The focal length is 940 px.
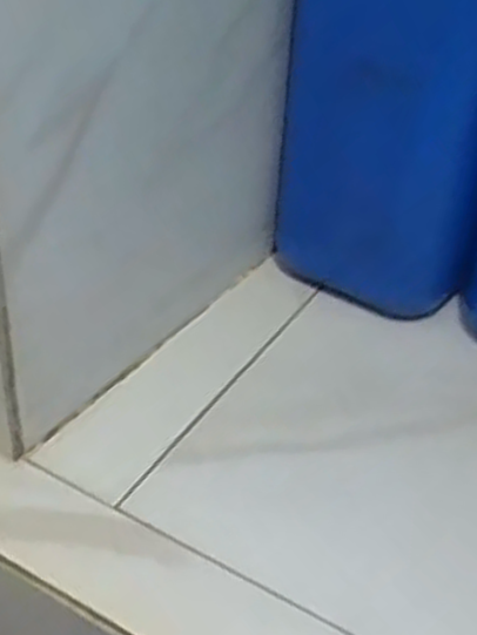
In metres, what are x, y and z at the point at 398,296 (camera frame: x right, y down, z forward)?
(0.138, -0.019, 0.804)

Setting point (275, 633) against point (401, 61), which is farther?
point (401, 61)

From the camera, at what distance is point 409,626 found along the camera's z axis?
2.560 ft

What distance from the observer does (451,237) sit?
0.755 m

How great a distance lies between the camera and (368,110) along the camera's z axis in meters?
0.738

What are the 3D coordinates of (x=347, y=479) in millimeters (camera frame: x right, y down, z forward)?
(89, 132, 773)

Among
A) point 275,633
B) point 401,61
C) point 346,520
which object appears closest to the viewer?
point 275,633

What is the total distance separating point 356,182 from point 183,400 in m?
0.233

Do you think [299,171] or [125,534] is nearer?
[125,534]

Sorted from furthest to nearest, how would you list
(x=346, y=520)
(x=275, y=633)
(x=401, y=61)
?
(x=346, y=520)
(x=401, y=61)
(x=275, y=633)

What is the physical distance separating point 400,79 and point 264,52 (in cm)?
11.5

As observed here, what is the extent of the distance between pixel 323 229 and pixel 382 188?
67mm

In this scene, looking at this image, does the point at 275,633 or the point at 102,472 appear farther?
the point at 102,472

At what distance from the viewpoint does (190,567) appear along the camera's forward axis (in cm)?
60.2

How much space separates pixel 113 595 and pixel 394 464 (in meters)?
0.280

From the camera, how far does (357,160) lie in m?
0.766

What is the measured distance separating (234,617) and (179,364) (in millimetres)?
268

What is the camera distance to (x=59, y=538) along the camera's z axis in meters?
0.611

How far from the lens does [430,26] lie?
66.3cm

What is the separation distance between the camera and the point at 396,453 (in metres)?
0.767

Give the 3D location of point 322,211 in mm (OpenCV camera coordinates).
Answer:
(72, -91, 802)

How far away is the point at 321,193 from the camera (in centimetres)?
79.5

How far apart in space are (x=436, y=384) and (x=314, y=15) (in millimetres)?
310
